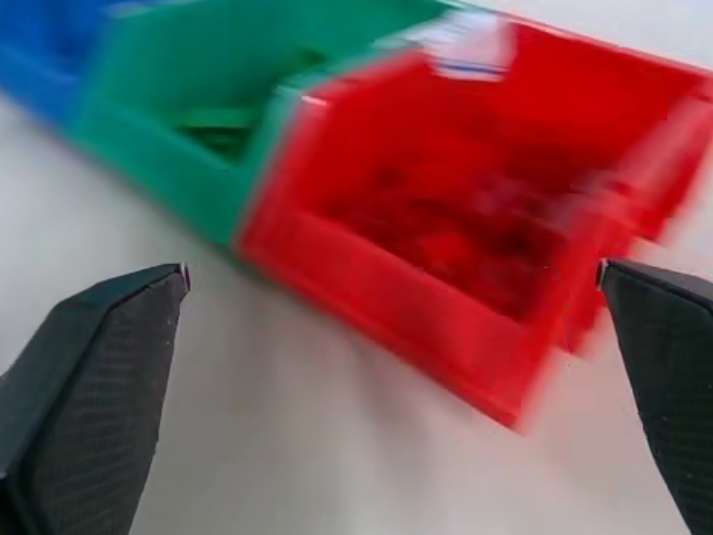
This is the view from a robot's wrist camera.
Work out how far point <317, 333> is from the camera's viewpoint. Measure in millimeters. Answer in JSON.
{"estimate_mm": 236}
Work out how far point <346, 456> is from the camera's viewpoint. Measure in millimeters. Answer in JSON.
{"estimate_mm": 199}
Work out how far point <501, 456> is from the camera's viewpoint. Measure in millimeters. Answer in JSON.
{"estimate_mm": 198}
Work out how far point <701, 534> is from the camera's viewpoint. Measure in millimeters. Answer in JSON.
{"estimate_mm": 75}
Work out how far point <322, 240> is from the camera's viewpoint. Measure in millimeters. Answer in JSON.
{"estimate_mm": 227}
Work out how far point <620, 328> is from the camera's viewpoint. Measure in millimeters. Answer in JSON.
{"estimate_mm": 97}
